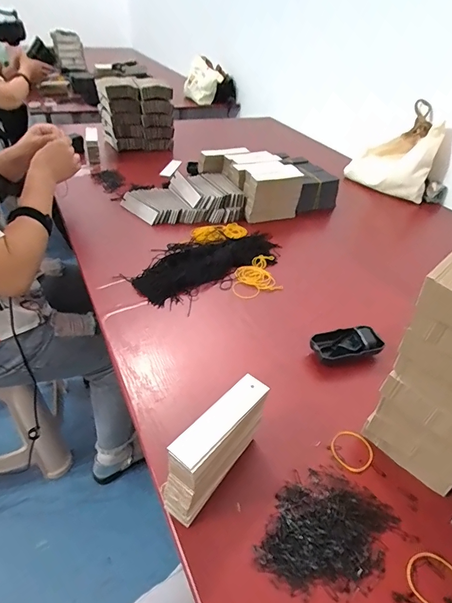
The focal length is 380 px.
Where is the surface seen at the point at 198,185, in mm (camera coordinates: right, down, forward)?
(-65, -276, 913)

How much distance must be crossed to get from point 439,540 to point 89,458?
105.7 centimetres

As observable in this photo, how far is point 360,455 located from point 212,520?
19.3cm

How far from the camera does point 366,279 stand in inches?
34.17

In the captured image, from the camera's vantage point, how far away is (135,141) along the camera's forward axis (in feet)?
3.81

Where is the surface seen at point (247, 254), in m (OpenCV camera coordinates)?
(0.043, -0.092, 0.753)

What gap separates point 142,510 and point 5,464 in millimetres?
396

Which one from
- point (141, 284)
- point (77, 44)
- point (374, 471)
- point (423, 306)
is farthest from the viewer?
point (77, 44)

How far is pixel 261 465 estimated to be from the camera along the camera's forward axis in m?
0.44

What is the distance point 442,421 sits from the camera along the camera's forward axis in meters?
0.38

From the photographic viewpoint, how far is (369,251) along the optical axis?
1.05 meters

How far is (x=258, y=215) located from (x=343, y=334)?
406mm

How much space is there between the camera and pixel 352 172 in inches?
44.71

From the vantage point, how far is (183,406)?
50.5 centimetres

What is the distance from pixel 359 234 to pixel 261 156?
1.341 feet

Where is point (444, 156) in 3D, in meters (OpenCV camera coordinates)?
(0.583, -0.387, 1.022)

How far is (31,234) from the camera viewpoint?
714mm

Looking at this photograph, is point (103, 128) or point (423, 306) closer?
point (423, 306)

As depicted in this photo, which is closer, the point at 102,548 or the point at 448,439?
the point at 448,439

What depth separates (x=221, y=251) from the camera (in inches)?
29.40

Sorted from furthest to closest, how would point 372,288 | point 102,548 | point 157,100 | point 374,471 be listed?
point 157,100, point 102,548, point 372,288, point 374,471

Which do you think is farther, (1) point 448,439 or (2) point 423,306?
(1) point 448,439

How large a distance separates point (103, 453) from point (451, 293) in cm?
106.2
